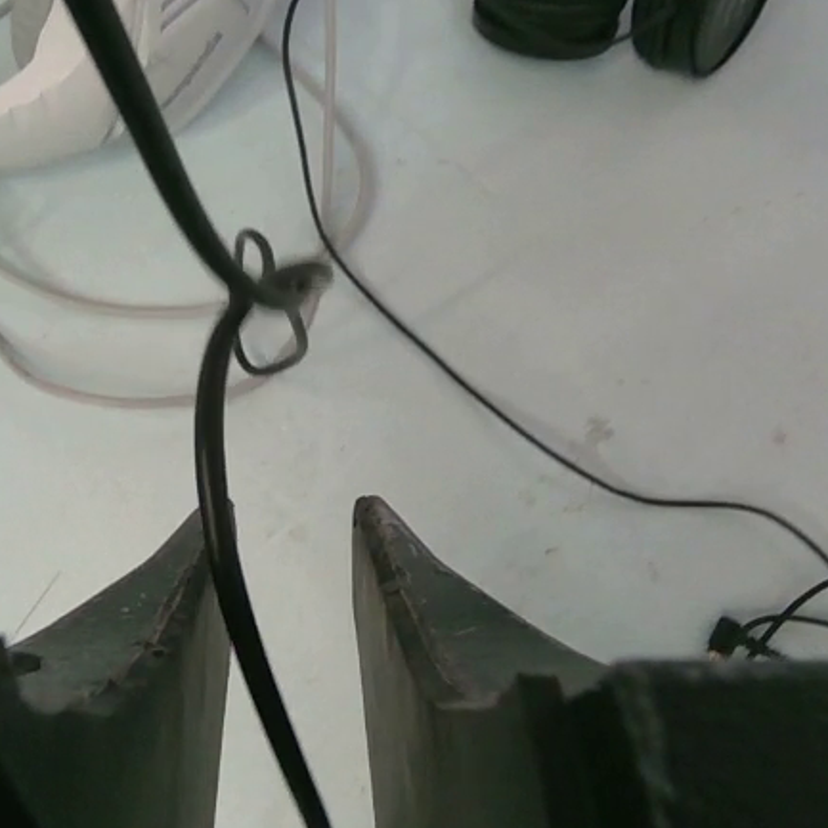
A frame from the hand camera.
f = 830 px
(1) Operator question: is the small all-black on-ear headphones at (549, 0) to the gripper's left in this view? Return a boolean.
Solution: False
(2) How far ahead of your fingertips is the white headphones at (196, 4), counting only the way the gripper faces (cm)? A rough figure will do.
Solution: 23 cm
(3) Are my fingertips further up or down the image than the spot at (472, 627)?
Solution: Up
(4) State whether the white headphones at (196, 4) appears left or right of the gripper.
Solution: Left
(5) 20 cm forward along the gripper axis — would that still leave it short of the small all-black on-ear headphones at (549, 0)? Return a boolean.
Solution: True
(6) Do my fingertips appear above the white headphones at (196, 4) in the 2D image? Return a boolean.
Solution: False
